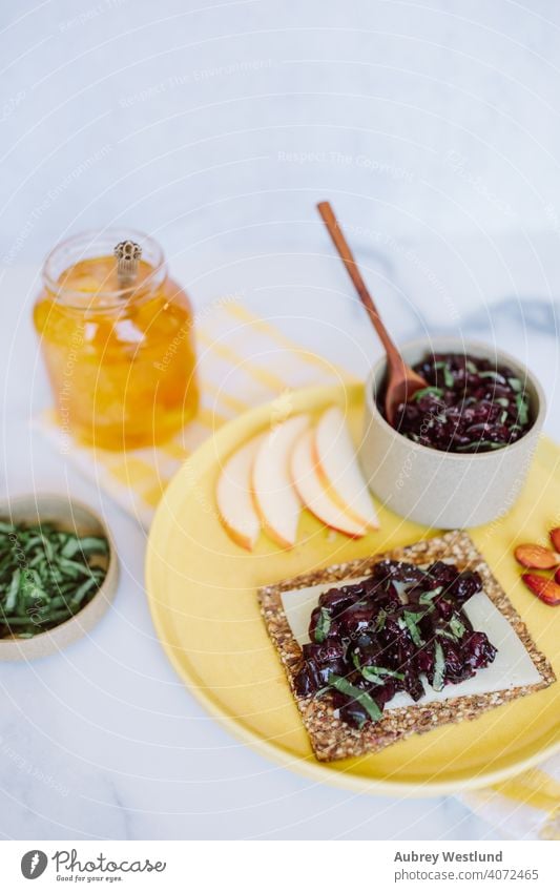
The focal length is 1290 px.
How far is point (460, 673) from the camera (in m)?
0.512
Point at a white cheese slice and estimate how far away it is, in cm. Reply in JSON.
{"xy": [481, 620], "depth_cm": 53.7}
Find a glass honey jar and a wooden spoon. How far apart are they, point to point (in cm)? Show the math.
Glass honey jar: at (116, 341), depth ≈ 58.6 cm
Wooden spoon: at (395, 361), depth ≈ 58.9 cm
Gap across the image ≈ 12.8 cm
Depth gap = 58.9 - 58.6 = 0.3 cm
Distance = √(gap across the image² + depth gap²) = √(12.8² + 0.3²) = 12.8 cm
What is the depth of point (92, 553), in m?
0.561
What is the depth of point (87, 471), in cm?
61.7
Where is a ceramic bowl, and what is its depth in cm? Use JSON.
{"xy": [439, 470], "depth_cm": 55.4}
